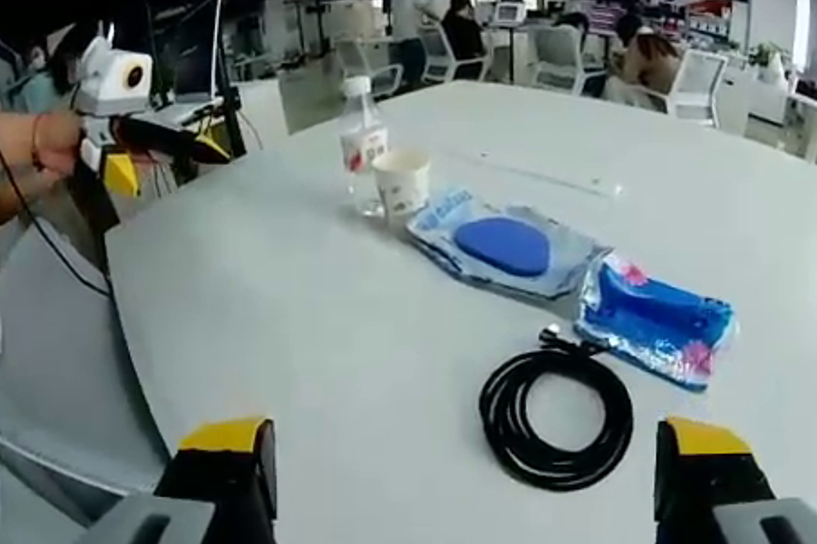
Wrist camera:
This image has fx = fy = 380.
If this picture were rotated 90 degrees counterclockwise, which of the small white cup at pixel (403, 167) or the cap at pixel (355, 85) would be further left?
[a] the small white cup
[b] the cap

b

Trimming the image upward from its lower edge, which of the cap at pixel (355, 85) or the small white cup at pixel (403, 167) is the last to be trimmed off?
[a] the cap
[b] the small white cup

a

